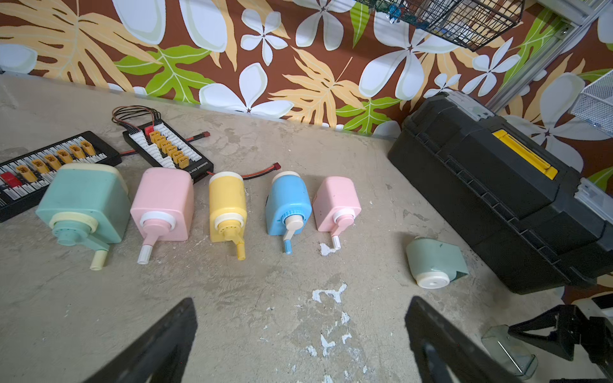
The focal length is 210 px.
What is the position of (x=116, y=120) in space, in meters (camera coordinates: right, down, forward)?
(-0.316, -0.106, 0.360)

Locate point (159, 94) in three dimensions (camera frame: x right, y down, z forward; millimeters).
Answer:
(-332, -201, 494)

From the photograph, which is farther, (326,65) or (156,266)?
(326,65)

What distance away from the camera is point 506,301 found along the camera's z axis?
42.1 cm

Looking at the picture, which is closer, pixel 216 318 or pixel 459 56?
pixel 216 318

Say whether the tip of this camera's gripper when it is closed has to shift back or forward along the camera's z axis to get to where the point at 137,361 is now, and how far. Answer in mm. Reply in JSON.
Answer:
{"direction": "back", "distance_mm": 32}

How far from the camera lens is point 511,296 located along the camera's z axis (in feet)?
1.420

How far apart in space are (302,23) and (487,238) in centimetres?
56.3

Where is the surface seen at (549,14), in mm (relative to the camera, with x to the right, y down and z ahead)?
(580, -383, 506)

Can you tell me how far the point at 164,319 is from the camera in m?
0.079

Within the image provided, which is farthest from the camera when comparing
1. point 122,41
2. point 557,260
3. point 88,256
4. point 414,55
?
point 414,55

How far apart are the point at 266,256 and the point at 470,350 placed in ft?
0.948

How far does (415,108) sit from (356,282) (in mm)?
533

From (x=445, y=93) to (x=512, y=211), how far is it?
26.6 centimetres

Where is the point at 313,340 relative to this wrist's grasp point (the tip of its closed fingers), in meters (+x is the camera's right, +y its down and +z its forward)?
(0.012, 0.136, 0.187)

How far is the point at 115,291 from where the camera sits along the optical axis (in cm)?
24.9

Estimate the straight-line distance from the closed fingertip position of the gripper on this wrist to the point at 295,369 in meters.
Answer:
0.224

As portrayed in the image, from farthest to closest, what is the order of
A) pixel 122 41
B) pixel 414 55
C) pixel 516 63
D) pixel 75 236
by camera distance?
pixel 516 63, pixel 414 55, pixel 122 41, pixel 75 236

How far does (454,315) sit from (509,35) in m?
0.628

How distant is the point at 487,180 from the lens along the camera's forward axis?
42.1 cm

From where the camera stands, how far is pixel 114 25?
393mm

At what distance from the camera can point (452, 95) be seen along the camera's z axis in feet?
1.633

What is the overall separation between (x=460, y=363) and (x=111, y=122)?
1.760 ft

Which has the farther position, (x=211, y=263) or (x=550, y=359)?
(x=550, y=359)

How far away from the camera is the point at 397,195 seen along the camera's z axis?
514mm

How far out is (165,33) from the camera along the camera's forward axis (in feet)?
1.353

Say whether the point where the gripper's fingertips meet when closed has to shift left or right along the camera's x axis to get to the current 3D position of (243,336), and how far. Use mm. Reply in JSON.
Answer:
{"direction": "left", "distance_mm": 74}
